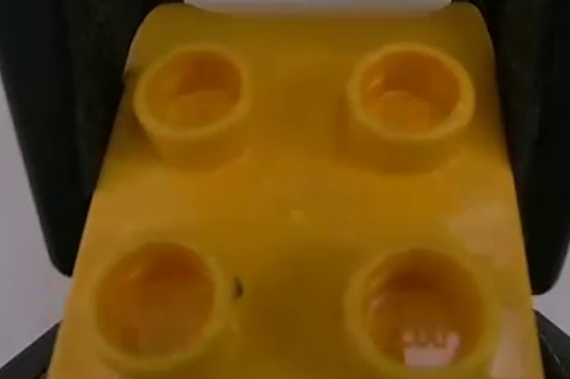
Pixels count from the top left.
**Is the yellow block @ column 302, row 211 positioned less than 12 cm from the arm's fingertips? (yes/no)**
yes

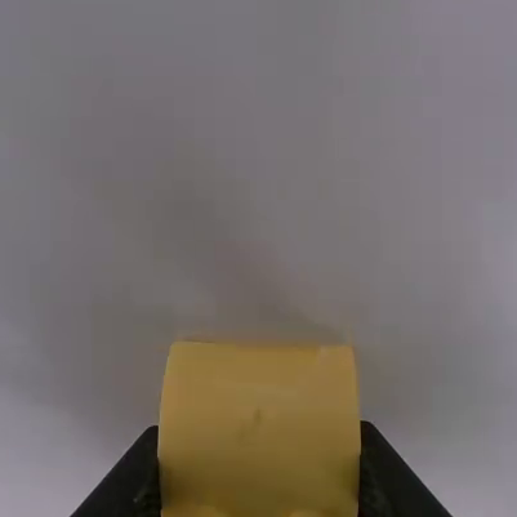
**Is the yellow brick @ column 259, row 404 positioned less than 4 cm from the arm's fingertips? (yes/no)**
yes

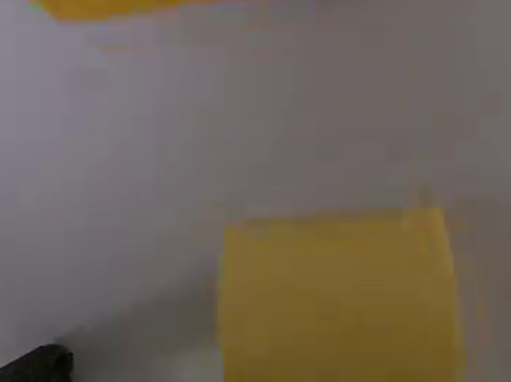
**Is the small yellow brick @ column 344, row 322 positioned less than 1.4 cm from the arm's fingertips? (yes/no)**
no

